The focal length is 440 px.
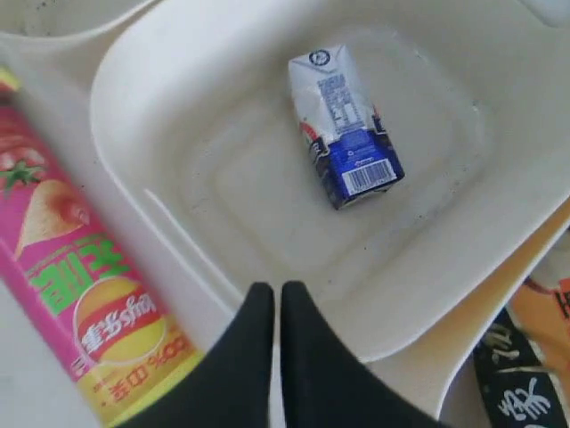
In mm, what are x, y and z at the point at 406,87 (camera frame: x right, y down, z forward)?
(96, -84, 345)

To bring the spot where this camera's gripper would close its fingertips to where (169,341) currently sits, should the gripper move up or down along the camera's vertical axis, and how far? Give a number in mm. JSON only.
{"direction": "down", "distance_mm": 47}

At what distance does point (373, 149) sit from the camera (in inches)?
11.11

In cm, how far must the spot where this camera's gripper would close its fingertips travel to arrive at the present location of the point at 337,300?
18.9

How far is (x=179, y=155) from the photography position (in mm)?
304

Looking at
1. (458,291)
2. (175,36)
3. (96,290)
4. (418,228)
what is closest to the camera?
(458,291)

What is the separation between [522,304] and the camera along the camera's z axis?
25.3 cm

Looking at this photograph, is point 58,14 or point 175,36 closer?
point 175,36

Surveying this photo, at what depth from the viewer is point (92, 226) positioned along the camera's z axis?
0.25 m

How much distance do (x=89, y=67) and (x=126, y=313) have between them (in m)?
0.13

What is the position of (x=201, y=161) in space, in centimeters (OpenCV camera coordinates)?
(-6.0, -2.5, 32.0)

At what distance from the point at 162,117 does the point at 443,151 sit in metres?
0.21

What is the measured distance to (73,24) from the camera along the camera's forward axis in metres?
0.34

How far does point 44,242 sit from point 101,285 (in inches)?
1.62

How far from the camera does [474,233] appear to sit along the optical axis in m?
0.22

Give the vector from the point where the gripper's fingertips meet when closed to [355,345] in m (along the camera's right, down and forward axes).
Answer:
(0.029, 0.027, 0.054)

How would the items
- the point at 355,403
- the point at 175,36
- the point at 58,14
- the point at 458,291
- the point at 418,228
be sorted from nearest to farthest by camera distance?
the point at 355,403
the point at 458,291
the point at 175,36
the point at 418,228
the point at 58,14

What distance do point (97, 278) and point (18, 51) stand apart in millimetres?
121

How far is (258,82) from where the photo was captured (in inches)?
12.76

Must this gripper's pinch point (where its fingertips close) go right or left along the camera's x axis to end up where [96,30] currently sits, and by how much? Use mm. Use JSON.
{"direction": "left", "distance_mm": 80}

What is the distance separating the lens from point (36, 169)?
0.848 ft

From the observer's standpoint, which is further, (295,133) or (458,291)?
(295,133)

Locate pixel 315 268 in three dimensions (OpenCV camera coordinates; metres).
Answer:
(0.022, 0.051, 0.308)

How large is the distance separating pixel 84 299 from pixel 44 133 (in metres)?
0.10

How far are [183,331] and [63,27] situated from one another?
0.26 meters

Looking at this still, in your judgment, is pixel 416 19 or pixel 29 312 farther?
pixel 416 19

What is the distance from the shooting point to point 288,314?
0.10 m
